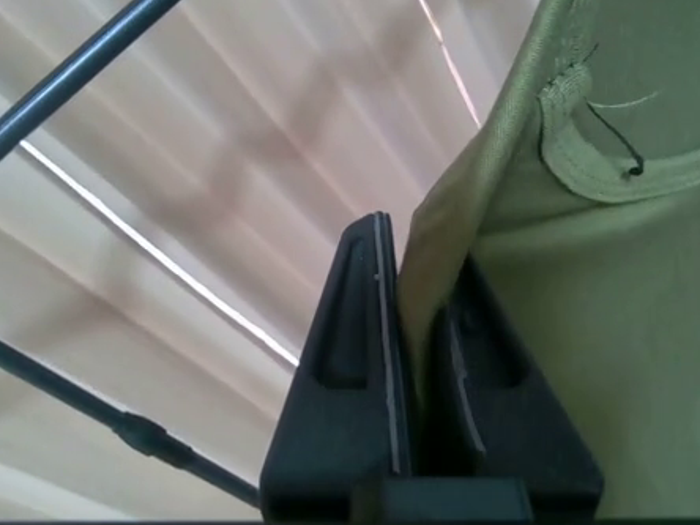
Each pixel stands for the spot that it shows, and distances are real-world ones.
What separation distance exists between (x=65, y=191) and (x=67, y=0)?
0.766 ft

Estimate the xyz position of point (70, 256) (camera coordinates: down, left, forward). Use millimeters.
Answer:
(-9, 394, 729)

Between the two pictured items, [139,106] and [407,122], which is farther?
[407,122]

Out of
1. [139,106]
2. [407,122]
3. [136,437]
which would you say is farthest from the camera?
[407,122]

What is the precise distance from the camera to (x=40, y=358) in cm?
76.4

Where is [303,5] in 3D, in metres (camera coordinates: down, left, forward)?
(-0.363, 0.065, 0.717)

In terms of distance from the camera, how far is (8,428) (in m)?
0.794

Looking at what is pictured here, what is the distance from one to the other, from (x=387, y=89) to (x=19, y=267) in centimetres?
60.1

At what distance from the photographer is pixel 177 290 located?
0.822m

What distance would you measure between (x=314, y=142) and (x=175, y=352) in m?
0.419

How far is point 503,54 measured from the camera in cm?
90.8

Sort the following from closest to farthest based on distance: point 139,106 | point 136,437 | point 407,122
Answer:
point 136,437, point 139,106, point 407,122

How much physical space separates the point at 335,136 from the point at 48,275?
1.535 ft

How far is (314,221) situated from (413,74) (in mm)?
295

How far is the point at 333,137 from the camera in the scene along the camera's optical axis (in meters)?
0.827

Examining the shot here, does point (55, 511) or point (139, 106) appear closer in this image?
point (139, 106)

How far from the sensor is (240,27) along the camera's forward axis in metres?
0.695

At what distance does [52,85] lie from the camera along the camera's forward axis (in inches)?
15.25

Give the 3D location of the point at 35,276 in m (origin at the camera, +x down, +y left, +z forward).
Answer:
(0.019, 0.436, 0.717)

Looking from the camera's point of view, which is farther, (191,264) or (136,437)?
(191,264)

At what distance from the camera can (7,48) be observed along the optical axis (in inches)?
23.14

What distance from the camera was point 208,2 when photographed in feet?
2.181

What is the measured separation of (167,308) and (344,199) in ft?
1.117
